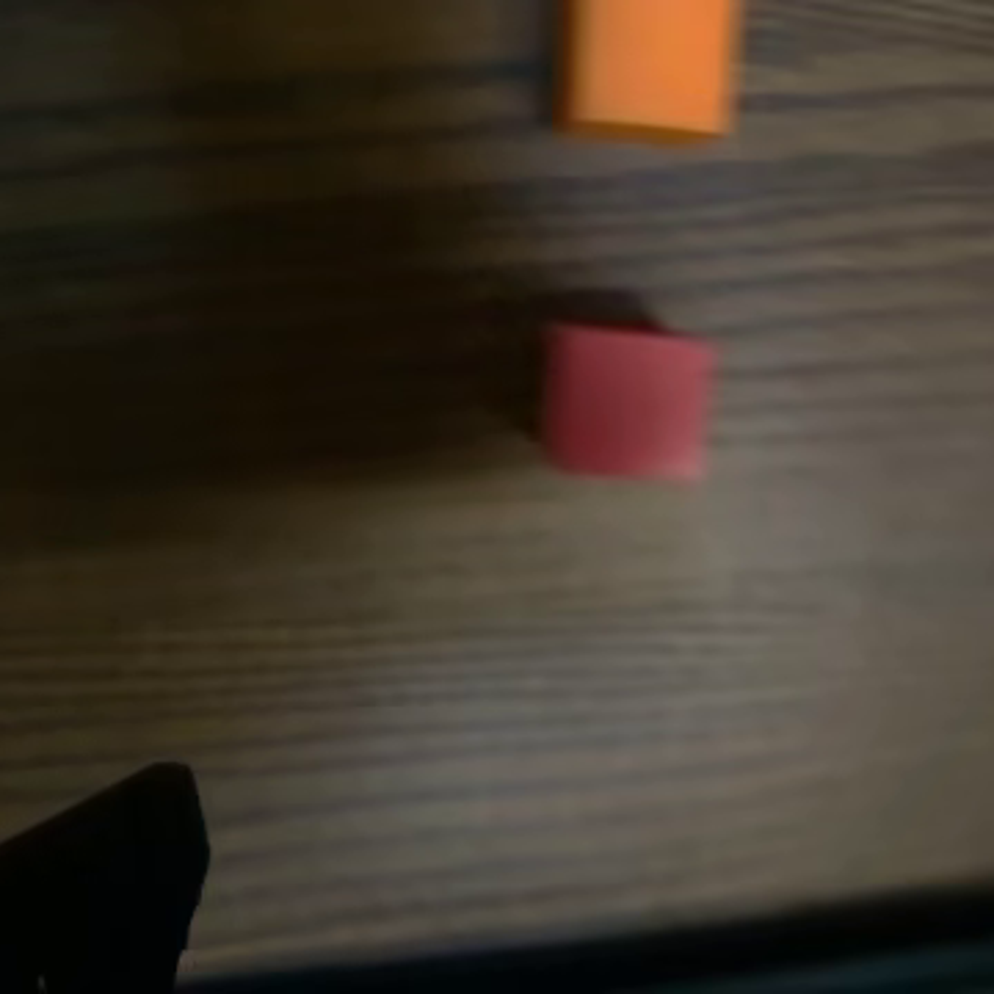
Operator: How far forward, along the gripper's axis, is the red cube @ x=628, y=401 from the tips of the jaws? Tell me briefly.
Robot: Roughly 8.0 cm ahead of the tips.
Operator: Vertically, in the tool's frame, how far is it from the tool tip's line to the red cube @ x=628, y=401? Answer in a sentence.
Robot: Go 1.9 cm up.
